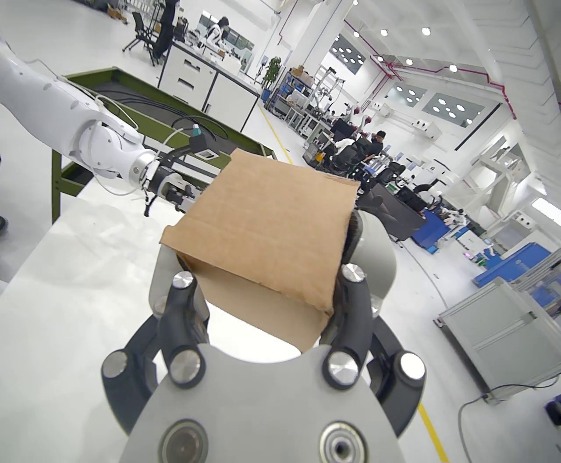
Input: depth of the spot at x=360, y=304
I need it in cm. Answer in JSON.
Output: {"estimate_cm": 7.2}
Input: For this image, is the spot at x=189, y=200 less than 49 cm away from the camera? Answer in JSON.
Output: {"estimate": true}
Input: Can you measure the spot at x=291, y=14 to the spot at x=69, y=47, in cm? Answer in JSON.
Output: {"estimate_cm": 546.0}
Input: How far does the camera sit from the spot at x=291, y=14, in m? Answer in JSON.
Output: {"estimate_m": 5.328}
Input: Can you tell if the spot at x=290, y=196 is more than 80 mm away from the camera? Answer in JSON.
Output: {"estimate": true}
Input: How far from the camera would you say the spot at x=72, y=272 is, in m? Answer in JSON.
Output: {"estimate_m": 0.385}
